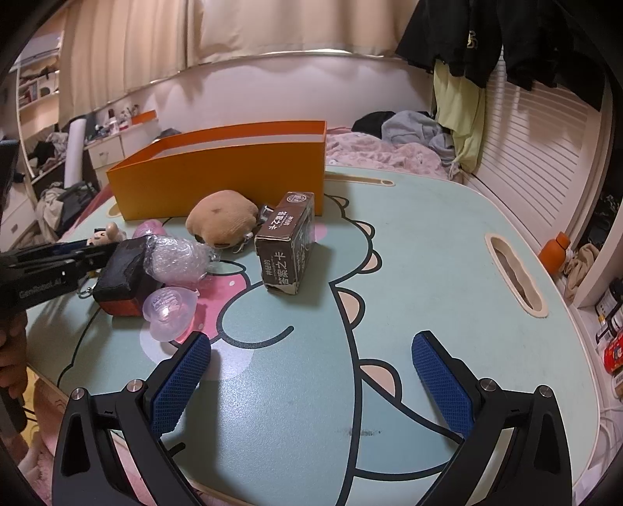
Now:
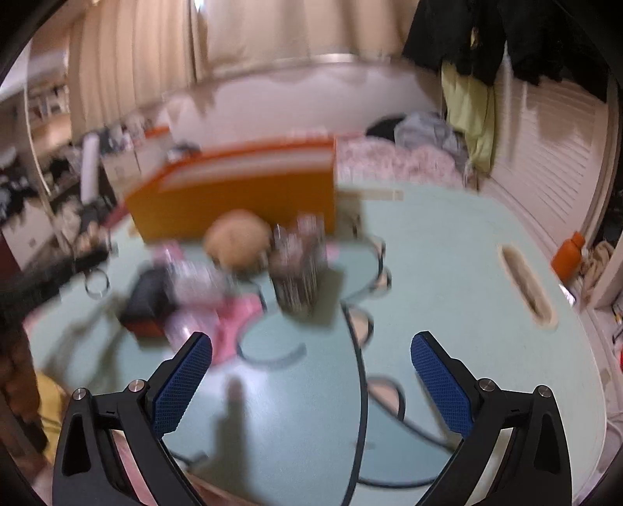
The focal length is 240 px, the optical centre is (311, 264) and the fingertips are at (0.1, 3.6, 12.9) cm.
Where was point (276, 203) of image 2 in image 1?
[263, 184]
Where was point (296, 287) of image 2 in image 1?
[284, 265]
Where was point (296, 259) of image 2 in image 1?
[285, 235]
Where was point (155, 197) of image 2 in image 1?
[138, 173]
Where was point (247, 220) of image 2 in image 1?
[233, 198]
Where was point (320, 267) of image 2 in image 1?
[308, 245]
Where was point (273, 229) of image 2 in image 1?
[259, 210]
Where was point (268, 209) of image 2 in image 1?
[255, 190]
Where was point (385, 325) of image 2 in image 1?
[376, 307]
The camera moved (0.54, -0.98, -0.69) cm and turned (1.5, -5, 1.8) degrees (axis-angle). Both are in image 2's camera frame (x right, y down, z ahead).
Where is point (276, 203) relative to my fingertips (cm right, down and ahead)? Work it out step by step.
Same point in image 1: (263, 184)
Lens distortion: too large to triangulate
Depth: about 19.4 cm
Right of the camera: about -2.9 cm
Down from the camera: about -5.1 cm
Offset = (right, down, depth) - fingertips = (-2.9, -5.1, 19.4) - (0.1, 3.6, 12.9) = (-3.0, -8.7, 6.5) cm
Between the fingers? no
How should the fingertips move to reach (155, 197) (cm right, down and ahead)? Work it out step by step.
Same point in image 1: (138, 173)
Lens distortion: too large to triangulate
Depth: about 19.8 cm
Right of the camera: about -15.7 cm
Down from the camera: about -6.7 cm
Offset = (right, down, depth) - fingertips = (-15.7, -6.7, 19.8) - (0.1, 3.6, 12.9) = (-15.8, -10.3, 6.9) cm
Between the fingers? no
